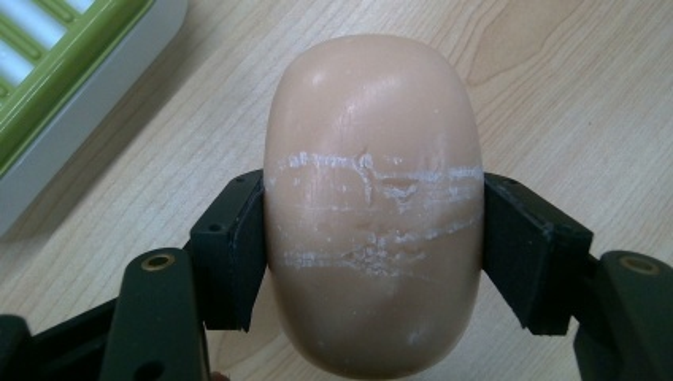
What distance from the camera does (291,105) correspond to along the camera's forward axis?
0.261 ft

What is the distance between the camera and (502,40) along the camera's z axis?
0.462 feet

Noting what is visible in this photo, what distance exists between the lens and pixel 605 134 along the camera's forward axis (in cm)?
14.4

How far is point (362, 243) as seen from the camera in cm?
7.3

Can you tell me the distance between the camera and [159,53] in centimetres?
12.5

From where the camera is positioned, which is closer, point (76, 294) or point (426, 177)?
point (426, 177)

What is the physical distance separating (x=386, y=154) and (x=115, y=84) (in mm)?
98

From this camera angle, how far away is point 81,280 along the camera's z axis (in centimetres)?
13.0

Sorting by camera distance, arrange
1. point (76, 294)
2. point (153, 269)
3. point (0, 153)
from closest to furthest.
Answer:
point (153, 269)
point (0, 153)
point (76, 294)

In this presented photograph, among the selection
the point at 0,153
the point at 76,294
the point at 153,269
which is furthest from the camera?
the point at 76,294

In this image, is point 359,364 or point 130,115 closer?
point 359,364

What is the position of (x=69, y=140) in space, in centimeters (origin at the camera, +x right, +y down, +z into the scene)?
(-8.8, -1.7, 11.3)

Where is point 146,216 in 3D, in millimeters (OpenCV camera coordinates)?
(-73, 10, 132)

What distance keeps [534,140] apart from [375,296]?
108mm

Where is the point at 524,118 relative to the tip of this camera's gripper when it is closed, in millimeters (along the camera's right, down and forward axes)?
(68, -32, 30)

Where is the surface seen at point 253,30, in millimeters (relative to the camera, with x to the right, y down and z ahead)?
(-33, -63, 135)

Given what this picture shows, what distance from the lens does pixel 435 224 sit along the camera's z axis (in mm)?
74

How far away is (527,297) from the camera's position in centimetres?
7.1

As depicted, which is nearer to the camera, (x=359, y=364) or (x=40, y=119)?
(x=359, y=364)

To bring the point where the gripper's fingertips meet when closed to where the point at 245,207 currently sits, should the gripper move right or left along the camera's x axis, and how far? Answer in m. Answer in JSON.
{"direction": "left", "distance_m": 0.030}

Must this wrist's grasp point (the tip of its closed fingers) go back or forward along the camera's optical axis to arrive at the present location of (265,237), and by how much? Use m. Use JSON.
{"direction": "back", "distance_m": 0.027}

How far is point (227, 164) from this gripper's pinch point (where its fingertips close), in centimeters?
5.8

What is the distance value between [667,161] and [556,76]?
6.0 centimetres

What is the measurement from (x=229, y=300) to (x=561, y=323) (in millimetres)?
69

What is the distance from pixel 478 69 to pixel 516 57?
0.68 inches

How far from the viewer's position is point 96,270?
0.429ft

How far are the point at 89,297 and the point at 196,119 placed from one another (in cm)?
7.9
